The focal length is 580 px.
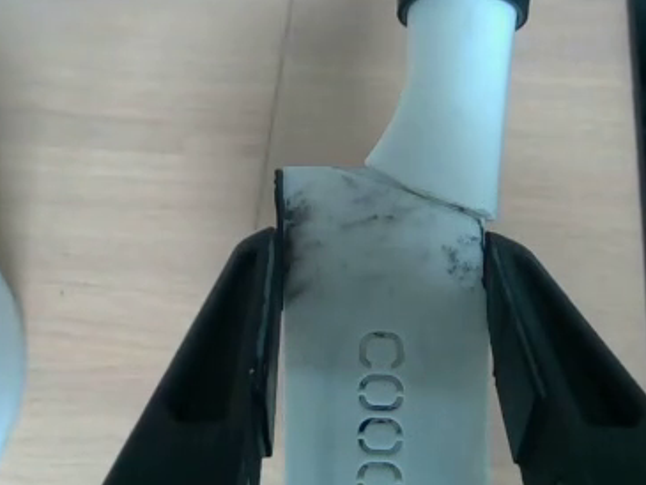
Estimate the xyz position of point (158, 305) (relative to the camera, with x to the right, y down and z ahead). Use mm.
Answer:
(-88, 34, 315)

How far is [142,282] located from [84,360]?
0.050m

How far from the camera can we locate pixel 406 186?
148 mm

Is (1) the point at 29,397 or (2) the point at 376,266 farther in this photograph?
(1) the point at 29,397

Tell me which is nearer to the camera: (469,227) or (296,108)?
(469,227)

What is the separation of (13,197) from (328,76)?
0.655 ft

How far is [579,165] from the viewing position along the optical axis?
31.7 cm

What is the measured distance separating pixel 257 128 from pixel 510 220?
155 mm

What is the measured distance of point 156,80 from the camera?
1.205 feet

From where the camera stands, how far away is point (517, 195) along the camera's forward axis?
31.4cm

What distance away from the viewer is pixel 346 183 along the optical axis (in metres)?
0.152

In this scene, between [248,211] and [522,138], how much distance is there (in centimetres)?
15.9

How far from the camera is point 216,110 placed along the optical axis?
35.4 cm

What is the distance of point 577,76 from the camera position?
0.334m

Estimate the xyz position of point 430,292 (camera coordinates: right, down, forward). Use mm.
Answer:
(26, 12, 139)

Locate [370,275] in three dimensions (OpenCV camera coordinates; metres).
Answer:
(0.012, 0.008, 0.142)

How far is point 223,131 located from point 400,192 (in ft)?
0.723

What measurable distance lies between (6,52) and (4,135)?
6.3 centimetres

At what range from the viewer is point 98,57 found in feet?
1.241

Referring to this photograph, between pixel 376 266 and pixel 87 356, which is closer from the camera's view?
pixel 376 266

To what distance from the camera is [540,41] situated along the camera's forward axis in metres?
0.340
